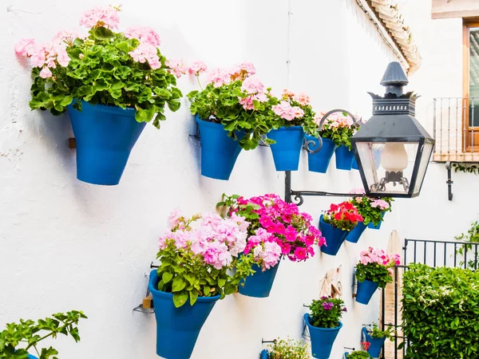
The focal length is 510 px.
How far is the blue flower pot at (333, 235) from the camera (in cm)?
411.3
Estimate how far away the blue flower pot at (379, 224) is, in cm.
529.3
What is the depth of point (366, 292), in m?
5.496
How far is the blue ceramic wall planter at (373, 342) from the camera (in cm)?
619.9
